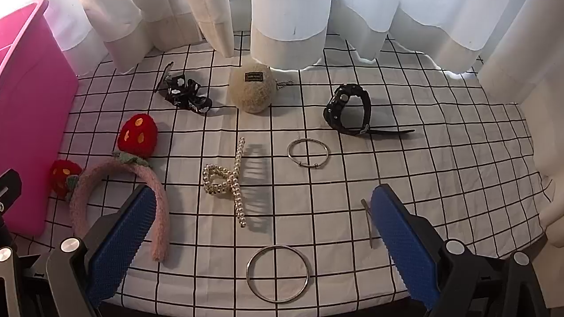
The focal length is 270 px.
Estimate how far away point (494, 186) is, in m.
0.31
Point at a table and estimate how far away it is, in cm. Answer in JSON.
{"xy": [440, 171], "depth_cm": 33.2}
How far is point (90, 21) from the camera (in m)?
0.36
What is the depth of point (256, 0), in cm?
34.0
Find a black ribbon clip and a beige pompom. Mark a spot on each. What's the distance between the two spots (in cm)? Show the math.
Black ribbon clip: pixel (185, 94), depth ≈ 37.6 cm
Beige pompom: pixel (254, 94), depth ≈ 36.4 cm
Offset in the image plane ≈ 9.8 cm
Depth offset = 37.6 − 36.4 = 1.2 cm
Distance = √(offset in the image plane² + depth offset²) = √(9.8² + 1.2²) = 9.9 cm
